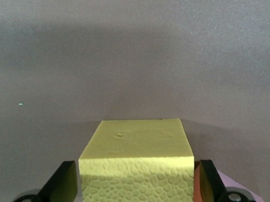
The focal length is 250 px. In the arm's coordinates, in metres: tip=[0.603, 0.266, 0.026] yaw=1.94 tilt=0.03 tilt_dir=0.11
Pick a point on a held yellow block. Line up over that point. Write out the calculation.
Held yellow block: at (136, 170)
Spot straight below the gripper: (138, 168)
Offset right in the image ≈ 0.001 m
Offset up in the image ≈ 0.017 m
Image right, in the arm's axes = (cos(yaw), sin(yaw)) = (cos(1.94), sin(1.94)) = (-0.361, 0.933)
Image up, in the arm's axes = (-sin(yaw), cos(yaw)) = (-0.933, -0.361)
Move = offset right * image right + offset up * image up = 0.001 * (-0.361, 0.933) + 0.017 * (-0.933, -0.361) = (-0.016, -0.005) m
Target = tip + move = (0.603, 0.266) + (-0.016, -0.005) = (0.587, 0.261) m
Distance to move = sqrt((-0.016)^2 + (-0.005)^2) = 0.017 m
Lined up before the move (within 0.02 m)? 0.017 < 0.02, so yes
